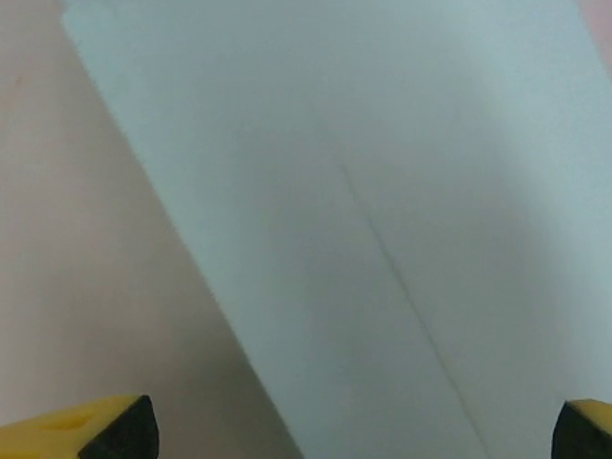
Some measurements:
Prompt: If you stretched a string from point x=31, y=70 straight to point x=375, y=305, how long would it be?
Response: They're about 0.102 metres apart.

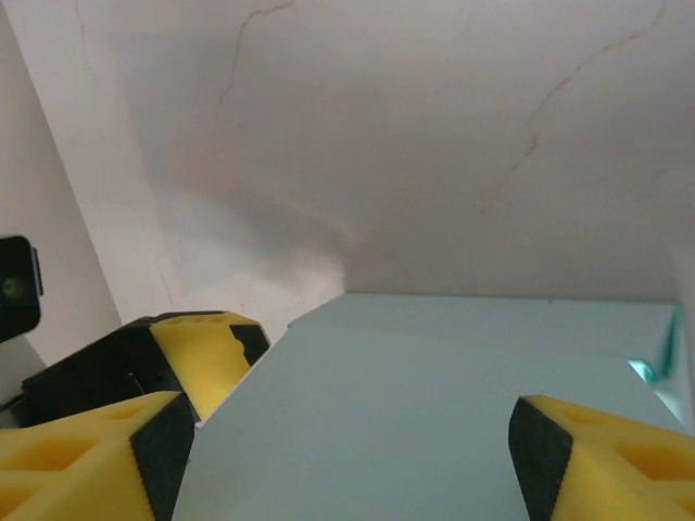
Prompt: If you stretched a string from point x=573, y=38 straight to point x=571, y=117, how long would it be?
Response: They're about 0.023 metres apart.

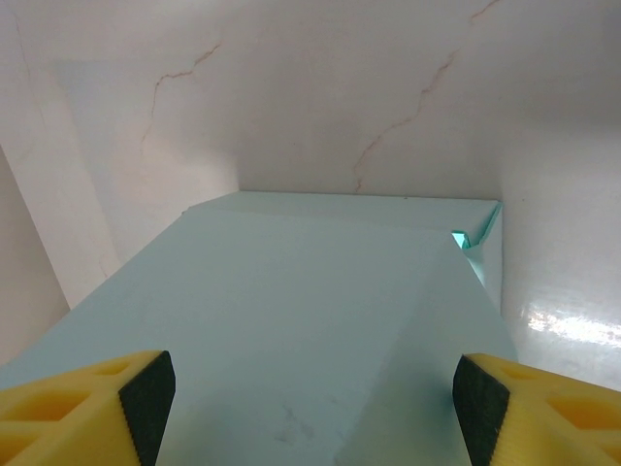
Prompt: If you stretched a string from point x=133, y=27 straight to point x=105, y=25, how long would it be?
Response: They're about 0.034 metres apart.

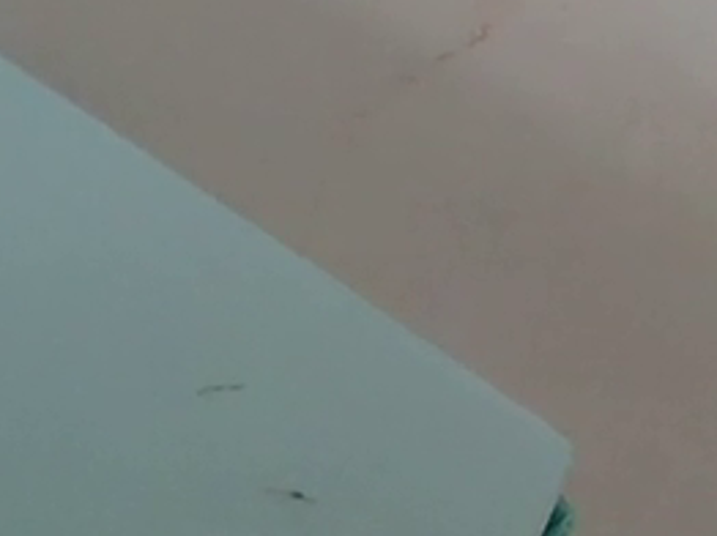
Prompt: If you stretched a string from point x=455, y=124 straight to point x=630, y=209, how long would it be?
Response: They're about 0.040 metres apart.

